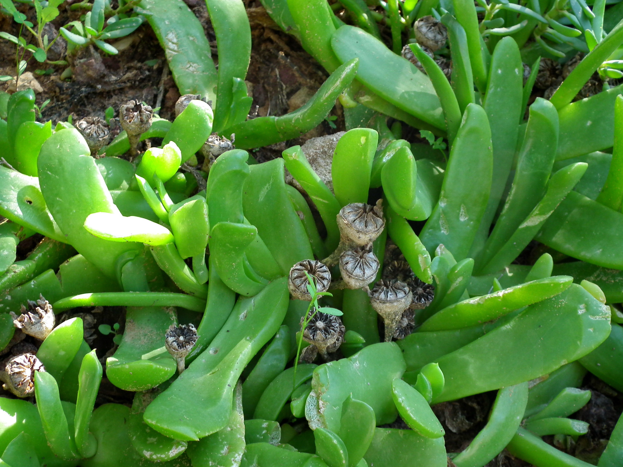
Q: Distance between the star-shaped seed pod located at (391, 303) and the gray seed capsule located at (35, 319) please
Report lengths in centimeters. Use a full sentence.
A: The direct distance between the star-shaped seed pod located at (391, 303) and the gray seed capsule located at (35, 319) works out to 11.0 centimetres.
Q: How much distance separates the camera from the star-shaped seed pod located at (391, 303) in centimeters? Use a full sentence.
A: From the lens, the star-shaped seed pod located at (391, 303) is about 25.8 centimetres away.
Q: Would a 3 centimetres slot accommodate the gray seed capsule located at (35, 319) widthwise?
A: Yes
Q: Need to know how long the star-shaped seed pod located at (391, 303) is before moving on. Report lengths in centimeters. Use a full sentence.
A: The longest measurement of the star-shaped seed pod located at (391, 303) is around 1.9 centimetres.
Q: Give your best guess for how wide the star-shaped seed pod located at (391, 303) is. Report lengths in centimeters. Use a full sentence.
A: Edge to edge, the star-shaped seed pod located at (391, 303) spans 1.3 centimetres.
